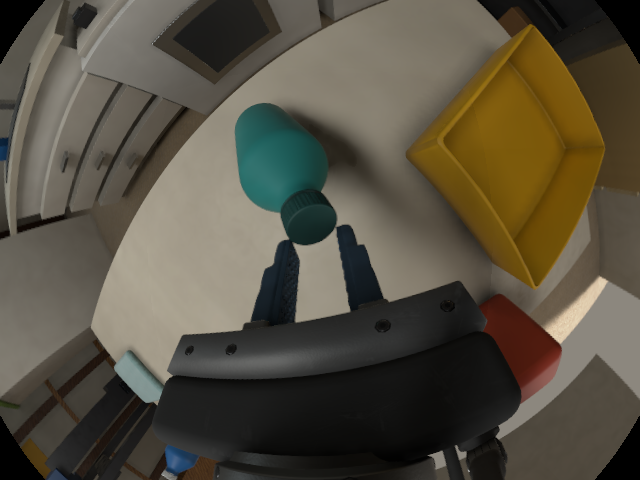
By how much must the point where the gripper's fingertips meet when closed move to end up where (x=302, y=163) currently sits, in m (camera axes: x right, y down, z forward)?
(-0.010, -0.058, -0.004)

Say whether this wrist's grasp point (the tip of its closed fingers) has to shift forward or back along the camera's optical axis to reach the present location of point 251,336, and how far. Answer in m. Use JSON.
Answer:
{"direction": "back", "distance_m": 0.087}

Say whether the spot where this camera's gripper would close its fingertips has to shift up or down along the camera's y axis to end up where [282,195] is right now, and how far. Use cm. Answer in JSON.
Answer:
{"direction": "up", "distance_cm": 3.3}

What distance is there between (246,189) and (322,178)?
2.46 inches

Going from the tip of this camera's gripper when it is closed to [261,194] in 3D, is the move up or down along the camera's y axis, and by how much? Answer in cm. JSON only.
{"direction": "up", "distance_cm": 3.7}

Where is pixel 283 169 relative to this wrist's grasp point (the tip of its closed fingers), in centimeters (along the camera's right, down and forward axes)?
(-2.3, -5.2, -0.8)

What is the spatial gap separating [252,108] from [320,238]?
0.660 feet

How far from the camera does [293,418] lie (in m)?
0.040

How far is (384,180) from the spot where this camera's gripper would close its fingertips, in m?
0.197

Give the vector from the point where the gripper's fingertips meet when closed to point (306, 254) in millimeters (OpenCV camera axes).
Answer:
(-19, 20, 186)

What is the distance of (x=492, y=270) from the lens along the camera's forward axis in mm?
316

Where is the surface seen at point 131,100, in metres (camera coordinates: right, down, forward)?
(-0.905, -0.670, 0.621)

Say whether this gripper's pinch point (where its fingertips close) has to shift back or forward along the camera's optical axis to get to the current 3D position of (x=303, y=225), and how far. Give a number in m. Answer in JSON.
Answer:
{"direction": "back", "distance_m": 0.022}

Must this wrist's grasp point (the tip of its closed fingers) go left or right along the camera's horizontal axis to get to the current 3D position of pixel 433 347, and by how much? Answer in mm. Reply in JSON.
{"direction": "right", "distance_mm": 33}

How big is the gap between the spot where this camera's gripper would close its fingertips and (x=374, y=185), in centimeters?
19.0

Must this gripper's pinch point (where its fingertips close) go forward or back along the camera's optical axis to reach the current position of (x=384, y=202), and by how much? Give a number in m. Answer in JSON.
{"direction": "forward", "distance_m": 0.155}

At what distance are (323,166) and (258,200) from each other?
0.194 ft

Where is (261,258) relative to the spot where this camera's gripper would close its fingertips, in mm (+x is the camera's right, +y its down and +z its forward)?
(-93, 27, 195)

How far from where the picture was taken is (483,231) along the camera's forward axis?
0.808ft

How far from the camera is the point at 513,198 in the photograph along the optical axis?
27.5 centimetres
